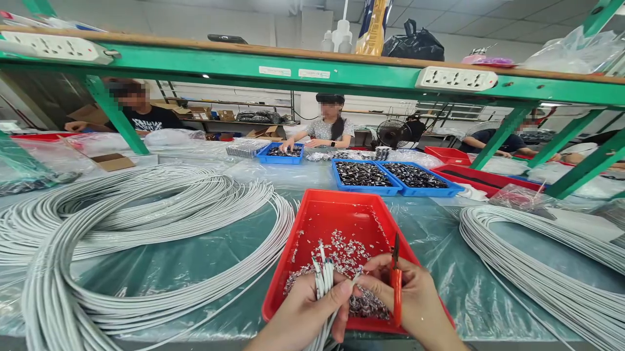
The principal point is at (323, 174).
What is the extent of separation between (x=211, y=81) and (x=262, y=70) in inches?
17.91

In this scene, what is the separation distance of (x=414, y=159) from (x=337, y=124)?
2.167 ft

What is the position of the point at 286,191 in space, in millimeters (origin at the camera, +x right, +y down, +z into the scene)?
(-142, 88, 579)

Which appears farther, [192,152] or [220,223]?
[192,152]

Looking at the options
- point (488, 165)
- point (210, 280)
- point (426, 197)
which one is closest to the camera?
point (210, 280)

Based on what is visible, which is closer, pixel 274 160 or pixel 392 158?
pixel 274 160

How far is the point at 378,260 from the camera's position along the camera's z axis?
0.614 ft

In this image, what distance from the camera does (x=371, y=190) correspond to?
0.580 m

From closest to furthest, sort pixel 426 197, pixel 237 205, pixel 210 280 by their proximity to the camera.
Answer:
pixel 210 280 → pixel 237 205 → pixel 426 197

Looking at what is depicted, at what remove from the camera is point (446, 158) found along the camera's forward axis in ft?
3.560

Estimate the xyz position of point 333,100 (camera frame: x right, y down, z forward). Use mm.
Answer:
(60, -656, 1020)

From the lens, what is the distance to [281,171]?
2.459 feet

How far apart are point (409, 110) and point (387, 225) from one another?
343.0 cm

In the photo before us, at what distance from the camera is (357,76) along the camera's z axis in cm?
37.8

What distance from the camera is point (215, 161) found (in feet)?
2.627

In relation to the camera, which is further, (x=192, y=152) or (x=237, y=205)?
(x=192, y=152)

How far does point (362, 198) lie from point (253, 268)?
0.377m

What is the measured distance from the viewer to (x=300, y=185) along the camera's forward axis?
634 mm

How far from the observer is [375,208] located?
0.508 m

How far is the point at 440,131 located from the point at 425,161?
293.4 cm

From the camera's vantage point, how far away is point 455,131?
9.452 feet

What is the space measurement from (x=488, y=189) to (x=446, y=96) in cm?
53.7

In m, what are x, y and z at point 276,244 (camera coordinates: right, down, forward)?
(-0.108, 0.211, 0.345)
